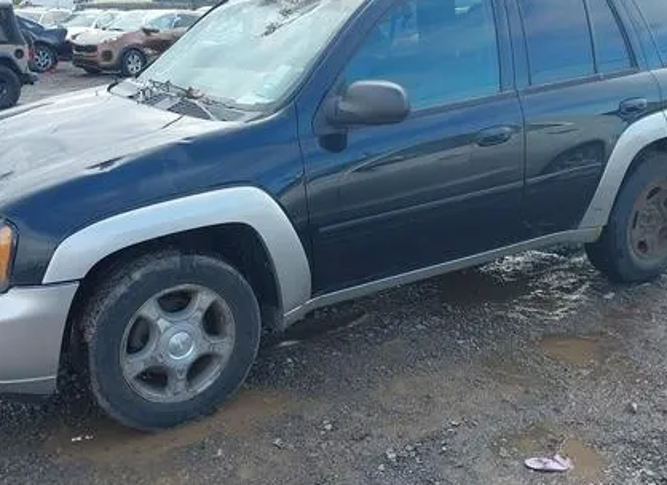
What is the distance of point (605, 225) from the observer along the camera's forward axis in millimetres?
4797

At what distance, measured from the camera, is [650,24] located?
15.6 feet

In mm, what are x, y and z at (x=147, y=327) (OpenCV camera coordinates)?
(-766, 352, 3333)

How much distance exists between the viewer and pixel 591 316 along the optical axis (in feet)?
15.5

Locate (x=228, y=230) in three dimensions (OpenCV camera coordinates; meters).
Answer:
(-0.44, -0.05, 3.43)

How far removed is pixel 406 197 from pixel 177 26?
17688 mm

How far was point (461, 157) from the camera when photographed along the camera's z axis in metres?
3.93

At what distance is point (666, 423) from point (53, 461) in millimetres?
2577

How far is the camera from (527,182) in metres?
4.22

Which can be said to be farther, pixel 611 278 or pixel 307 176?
pixel 611 278

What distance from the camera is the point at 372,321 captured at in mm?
4565

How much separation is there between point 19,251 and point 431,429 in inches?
72.3

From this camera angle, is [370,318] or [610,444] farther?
[370,318]

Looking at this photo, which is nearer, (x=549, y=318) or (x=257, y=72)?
(x=257, y=72)

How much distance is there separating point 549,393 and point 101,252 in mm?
2148

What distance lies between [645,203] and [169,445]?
317 centimetres

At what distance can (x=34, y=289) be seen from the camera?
116 inches

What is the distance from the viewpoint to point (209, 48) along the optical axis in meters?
4.29

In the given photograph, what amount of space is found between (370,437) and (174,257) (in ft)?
3.63

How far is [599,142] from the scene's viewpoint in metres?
4.45

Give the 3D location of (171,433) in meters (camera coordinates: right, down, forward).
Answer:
(-0.69, 0.80, 3.44)
